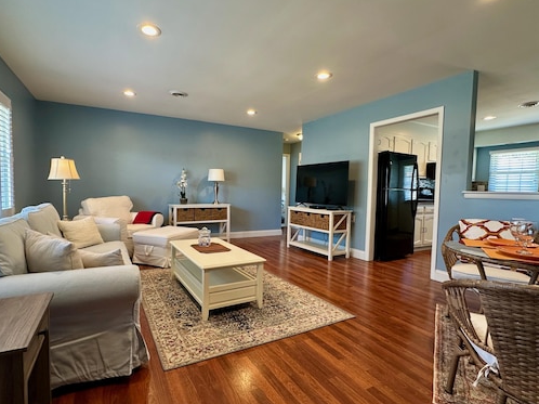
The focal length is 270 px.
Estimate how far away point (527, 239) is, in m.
1.784
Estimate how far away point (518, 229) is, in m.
1.805
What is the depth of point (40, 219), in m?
2.278
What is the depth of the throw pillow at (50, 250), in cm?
153.8
